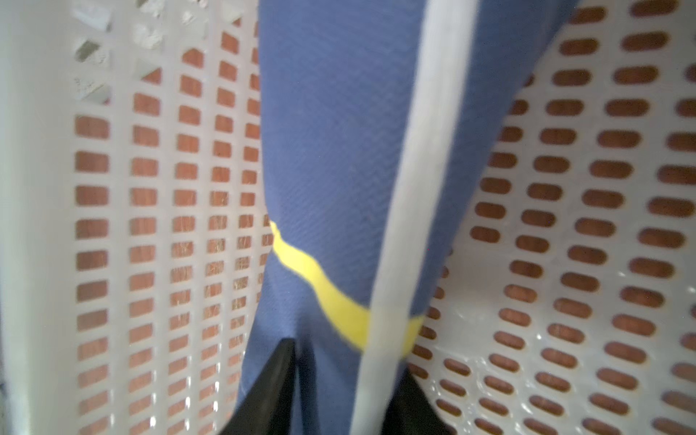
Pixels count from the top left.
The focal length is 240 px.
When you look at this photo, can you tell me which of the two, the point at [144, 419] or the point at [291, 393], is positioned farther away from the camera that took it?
the point at [144, 419]
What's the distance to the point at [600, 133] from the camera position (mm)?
approx. 87 millimeters
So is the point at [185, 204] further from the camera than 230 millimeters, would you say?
no
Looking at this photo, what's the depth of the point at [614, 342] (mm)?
approx. 90 millimeters
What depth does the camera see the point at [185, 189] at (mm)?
approx. 102 millimeters
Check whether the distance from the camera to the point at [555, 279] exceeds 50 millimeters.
yes
